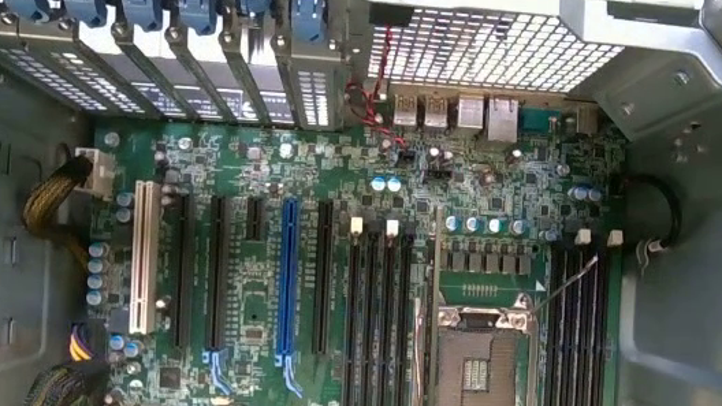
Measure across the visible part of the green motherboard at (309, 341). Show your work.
Physical size: about 25.9 cm
Opposite edges: (109, 341), (546, 342)
Apparent size = sqrt((546 - 109)^2 + (342 - 341)^2) = 437 px
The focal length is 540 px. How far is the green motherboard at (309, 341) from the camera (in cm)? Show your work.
Distance from the camera = focal length * physical size / apparent size = 540 * 25.9 / 437 = 32.0 cm
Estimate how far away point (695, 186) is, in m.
0.271
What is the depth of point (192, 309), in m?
0.318
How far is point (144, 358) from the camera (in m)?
0.315
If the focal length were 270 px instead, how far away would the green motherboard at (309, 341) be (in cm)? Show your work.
Distance from the camera = focal length * physical size / apparent size = 270 * 25.9 / 437 = 16.0 cm
